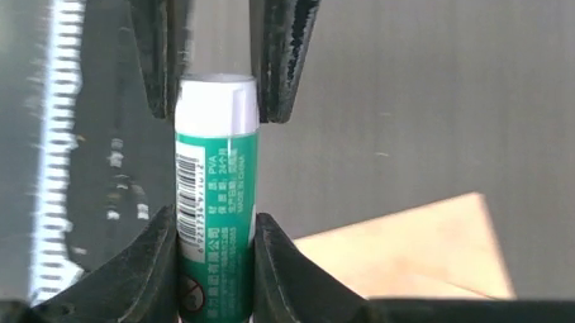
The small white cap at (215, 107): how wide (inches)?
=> ~0.7 in.
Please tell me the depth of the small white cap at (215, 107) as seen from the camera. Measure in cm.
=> ~10.4 cm.
